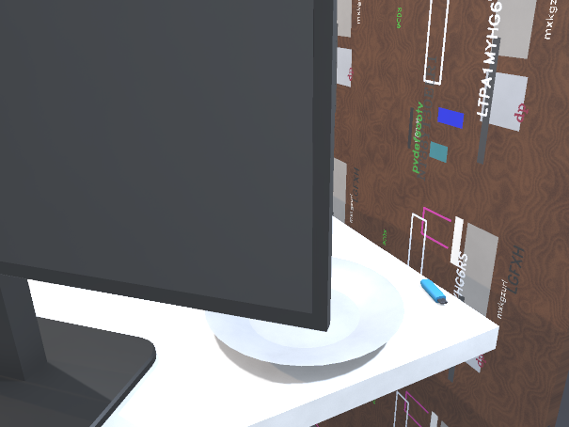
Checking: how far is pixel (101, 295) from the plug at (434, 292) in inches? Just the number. 13.8
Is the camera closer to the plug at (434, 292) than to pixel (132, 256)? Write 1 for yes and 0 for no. 0
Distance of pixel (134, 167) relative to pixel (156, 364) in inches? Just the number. 8.8
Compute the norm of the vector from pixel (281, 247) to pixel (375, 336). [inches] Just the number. 8.4
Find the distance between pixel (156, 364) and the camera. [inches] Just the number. 17.9
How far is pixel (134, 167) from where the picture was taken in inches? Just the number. 11.7
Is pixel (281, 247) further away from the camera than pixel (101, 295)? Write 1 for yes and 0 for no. 0
